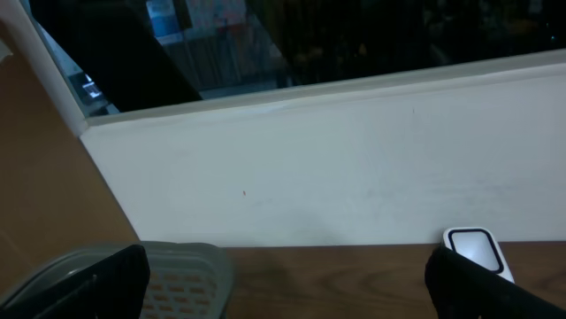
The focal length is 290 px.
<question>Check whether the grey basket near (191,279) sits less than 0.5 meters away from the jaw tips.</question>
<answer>yes</answer>
